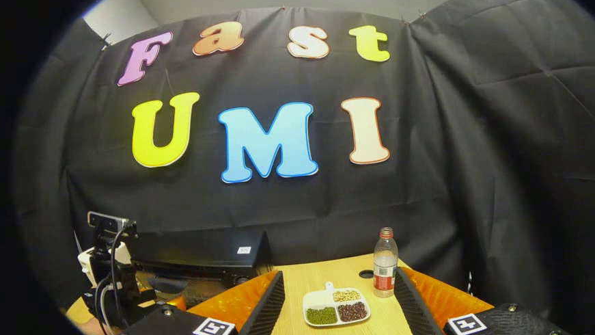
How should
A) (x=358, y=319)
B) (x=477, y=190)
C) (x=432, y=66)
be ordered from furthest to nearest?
(x=432, y=66) → (x=477, y=190) → (x=358, y=319)

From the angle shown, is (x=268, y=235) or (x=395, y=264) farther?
(x=268, y=235)

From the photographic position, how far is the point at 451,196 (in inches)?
28.35

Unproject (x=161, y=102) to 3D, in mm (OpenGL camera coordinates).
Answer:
(-565, 301, -736)

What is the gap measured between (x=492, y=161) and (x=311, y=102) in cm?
70.6

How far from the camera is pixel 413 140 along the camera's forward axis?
2.590 feet

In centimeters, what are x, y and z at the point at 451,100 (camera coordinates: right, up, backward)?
(61.7, 33.2, -70.8)

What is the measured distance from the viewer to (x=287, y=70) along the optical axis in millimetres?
787

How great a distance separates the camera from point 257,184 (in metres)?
0.721

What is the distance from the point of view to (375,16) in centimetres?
89.0

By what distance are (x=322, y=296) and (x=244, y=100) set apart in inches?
29.17

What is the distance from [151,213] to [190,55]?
2.448 feet

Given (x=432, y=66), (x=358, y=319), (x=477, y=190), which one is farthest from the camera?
(x=432, y=66)

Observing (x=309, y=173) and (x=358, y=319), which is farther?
(x=309, y=173)

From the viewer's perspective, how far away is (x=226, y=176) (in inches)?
28.18

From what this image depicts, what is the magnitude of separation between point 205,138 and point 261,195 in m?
0.308

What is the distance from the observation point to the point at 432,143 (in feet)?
2.503

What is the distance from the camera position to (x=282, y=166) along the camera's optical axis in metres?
0.732

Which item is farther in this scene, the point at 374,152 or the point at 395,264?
the point at 374,152

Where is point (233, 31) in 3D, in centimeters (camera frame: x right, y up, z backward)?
(-32.8, 71.4, -80.6)

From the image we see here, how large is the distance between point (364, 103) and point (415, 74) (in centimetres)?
34.7

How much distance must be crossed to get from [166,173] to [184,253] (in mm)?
422

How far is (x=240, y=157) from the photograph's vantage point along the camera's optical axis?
0.727 meters
